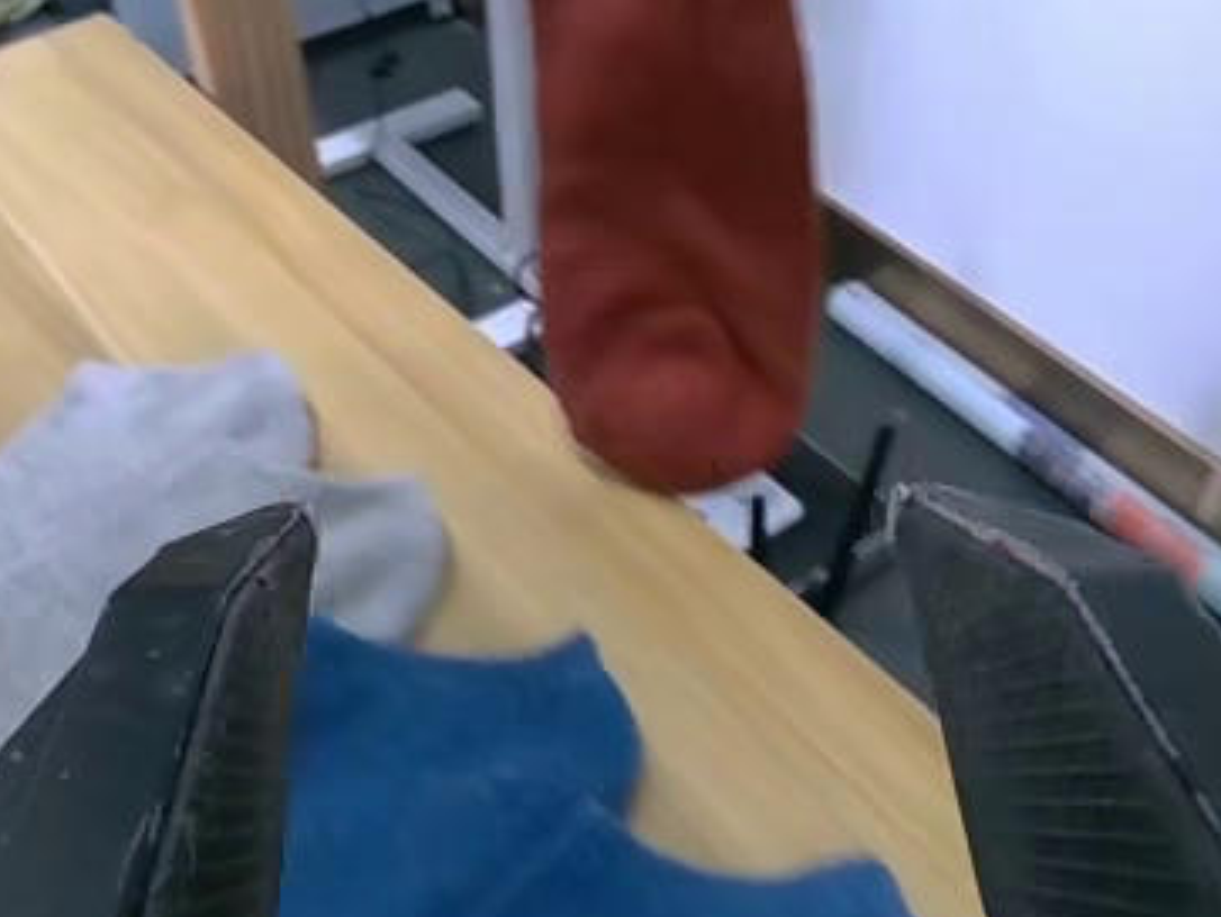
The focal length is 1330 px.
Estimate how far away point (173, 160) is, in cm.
53.0
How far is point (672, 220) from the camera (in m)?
0.343
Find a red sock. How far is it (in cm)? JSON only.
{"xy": [679, 207], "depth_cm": 34.1}
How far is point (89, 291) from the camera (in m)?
0.469
